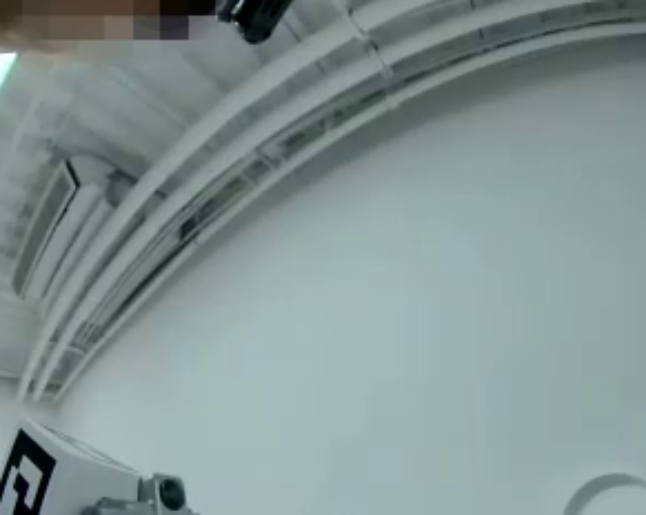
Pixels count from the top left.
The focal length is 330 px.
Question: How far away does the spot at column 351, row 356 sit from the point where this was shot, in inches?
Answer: Approximately 46.7 inches

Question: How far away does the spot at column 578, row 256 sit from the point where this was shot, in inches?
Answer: Approximately 32.3 inches

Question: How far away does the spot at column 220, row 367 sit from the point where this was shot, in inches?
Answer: Approximately 66.3 inches

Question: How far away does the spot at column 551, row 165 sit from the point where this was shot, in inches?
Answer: Approximately 40.4 inches

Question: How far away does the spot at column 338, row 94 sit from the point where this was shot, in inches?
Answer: Approximately 60.6 inches

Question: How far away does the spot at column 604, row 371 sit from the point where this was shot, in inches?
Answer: Approximately 24.4 inches

